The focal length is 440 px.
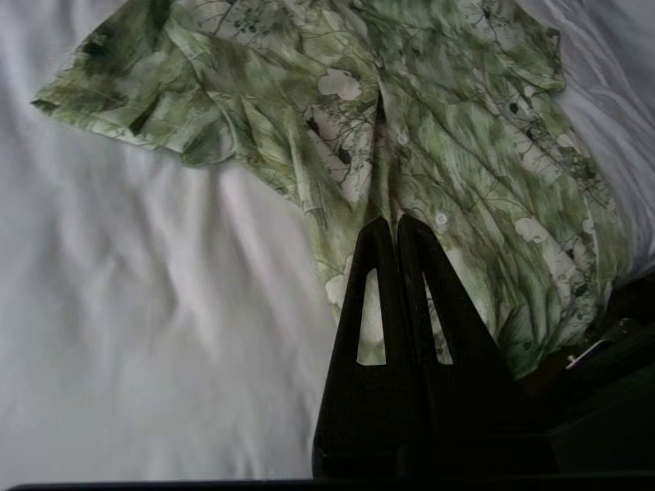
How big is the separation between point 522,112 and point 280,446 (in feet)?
1.701

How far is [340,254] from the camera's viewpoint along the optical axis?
15.37 inches

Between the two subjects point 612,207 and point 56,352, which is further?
point 612,207

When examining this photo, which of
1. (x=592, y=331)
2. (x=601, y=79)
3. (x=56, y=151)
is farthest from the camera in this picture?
(x=601, y=79)

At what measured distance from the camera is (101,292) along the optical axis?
34.4cm

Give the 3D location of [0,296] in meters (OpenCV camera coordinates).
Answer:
(-0.227, 0.036, 0.320)

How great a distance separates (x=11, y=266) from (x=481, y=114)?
0.512 metres

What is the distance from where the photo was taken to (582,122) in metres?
0.616

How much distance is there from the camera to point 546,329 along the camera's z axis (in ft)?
1.614

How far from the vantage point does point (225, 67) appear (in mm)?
456

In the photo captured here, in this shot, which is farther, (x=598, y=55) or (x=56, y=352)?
(x=598, y=55)

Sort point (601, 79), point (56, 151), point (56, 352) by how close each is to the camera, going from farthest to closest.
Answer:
point (601, 79), point (56, 151), point (56, 352)

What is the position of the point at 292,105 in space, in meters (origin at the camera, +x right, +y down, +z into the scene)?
(-0.037, -0.148, 0.475)

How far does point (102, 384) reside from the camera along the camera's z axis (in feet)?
1.047

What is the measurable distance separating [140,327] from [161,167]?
149mm

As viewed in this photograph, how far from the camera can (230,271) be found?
38.6 cm

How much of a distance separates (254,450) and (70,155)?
0.943ft

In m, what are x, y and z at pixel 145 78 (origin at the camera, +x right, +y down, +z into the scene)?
(-0.166, -0.153, 0.418)

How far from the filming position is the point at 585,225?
55.0 cm

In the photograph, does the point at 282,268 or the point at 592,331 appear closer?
the point at 282,268

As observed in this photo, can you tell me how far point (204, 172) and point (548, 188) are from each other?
421 mm

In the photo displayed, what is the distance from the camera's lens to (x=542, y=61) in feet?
2.110

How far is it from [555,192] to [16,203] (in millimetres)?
571
